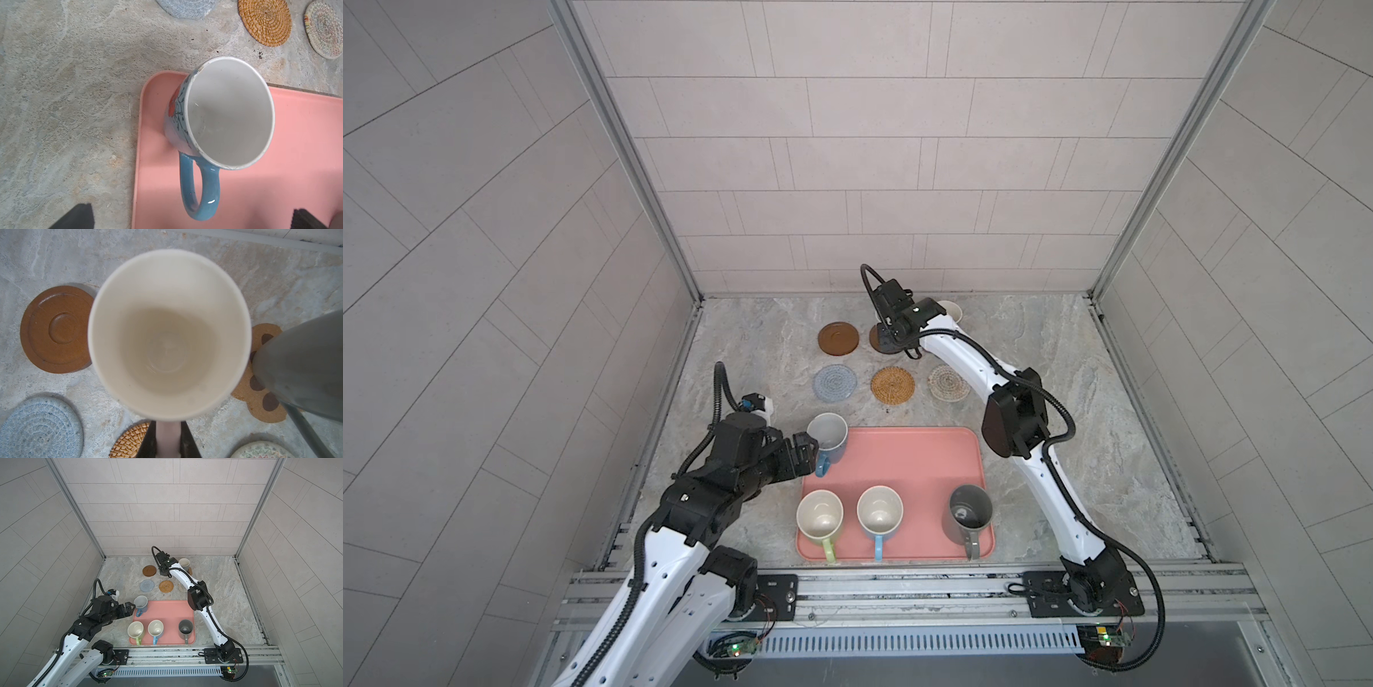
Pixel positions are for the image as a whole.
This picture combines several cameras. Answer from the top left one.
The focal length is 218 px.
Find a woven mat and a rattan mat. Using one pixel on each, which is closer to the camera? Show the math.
Woven mat: at (325, 29), depth ≈ 40.8 cm
Rattan mat: at (264, 13), depth ≈ 35.2 cm
Compare the depths: 35.2 < 40.8
Closer to the camera: rattan mat
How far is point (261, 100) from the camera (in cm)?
18.9
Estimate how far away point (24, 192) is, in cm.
19.3
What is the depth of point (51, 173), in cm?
20.3
